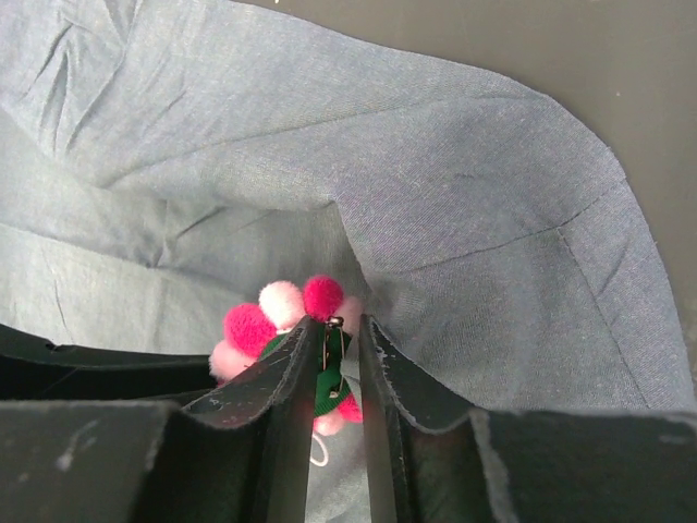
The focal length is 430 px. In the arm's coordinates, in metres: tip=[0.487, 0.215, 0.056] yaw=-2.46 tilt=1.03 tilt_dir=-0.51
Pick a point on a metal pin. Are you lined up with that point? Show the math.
Metal pin: pixel (332, 340)
Spot straight below the gripper: (340, 322)
Error right in the image ≈ -0.003 m
Error up in the image ≈ -0.007 m
Image right, in the arm's axes = (cos(yaw), sin(yaw)) = (cos(-2.46), sin(-2.46)) = (-0.777, -0.630)
Image up, in the arm's axes = (-sin(yaw), cos(yaw)) = (0.630, -0.777)
Move = error right × image right + error up × image up = -0.003 × (-0.777, -0.630) + (-0.007) × (0.630, -0.777) = (-0.002, 0.007) m
Goal = tip + move = (0.487, 0.215) + (-0.002, 0.007) = (0.485, 0.222) m
Length of the move = √((-0.002)² + 0.007²) = 0.007 m
Lined up (within 0.02 m)? 0.007 < 0.02, so yes
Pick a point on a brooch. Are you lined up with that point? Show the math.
Brooch: pixel (277, 311)
Spot straight below the gripper: (340, 322)
Error right in the image ≈ -0.018 m
Error up in the image ≈ 0.004 m
Image right, in the arm's axes = (cos(yaw), sin(yaw)) = (cos(-2.46), sin(-2.46)) = (-0.777, -0.630)
Image up, in the arm's axes = (-sin(yaw), cos(yaw)) = (0.630, -0.777)
Move = error right × image right + error up × image up = -0.018 × (-0.777, -0.630) + 0.004 × (0.630, -0.777) = (0.017, 0.008) m
Goal = tip + move = (0.487, 0.215) + (0.017, 0.008) = (0.504, 0.223) m
Length of the move = √(0.017² + 0.008²) = 0.019 m
Lined up (within 0.02 m)? 0.019 < 0.02, so yes
